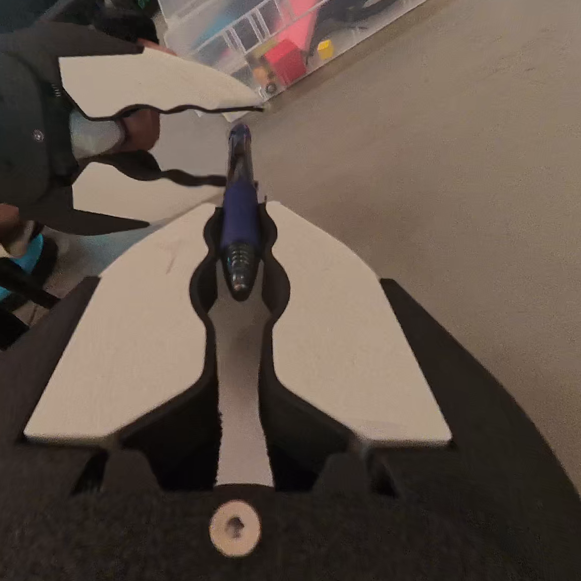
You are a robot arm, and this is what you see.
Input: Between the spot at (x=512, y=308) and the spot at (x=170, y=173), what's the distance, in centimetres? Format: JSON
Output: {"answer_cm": 17.1}
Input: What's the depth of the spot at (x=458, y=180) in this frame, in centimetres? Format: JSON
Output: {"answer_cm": 24.7}
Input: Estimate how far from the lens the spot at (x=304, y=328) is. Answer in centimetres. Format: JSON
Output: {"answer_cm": 8.4}
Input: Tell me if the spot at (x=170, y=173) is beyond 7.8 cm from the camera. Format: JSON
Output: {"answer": true}
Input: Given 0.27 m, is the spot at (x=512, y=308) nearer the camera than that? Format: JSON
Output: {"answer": true}
